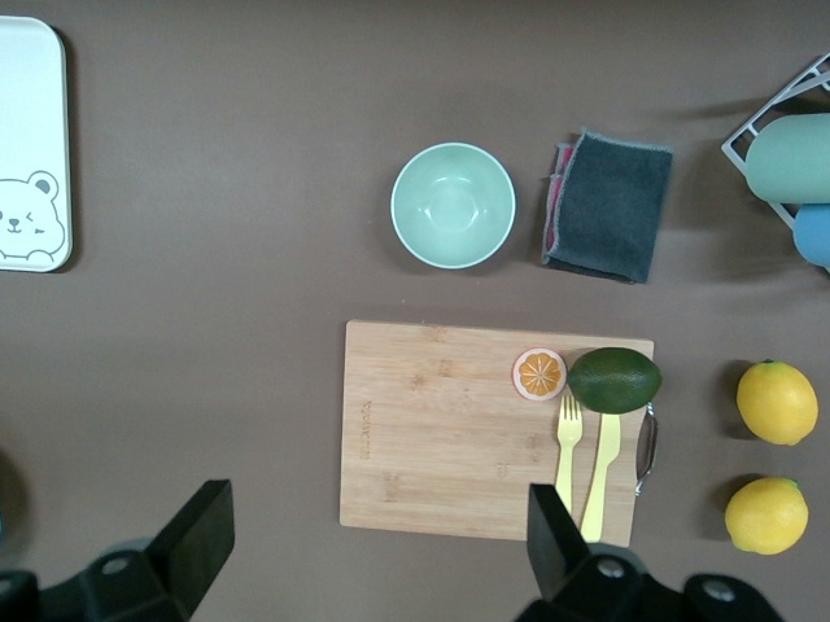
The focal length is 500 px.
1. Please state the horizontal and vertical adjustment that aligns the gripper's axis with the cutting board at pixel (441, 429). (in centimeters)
In the gripper frame, pointing the fingers straight at the cutting board at pixel (441, 429) calls for a shift of 4.0cm to the right and 11.2cm down.
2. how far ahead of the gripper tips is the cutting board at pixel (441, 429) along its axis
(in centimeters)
37.6cm from the fingertips.
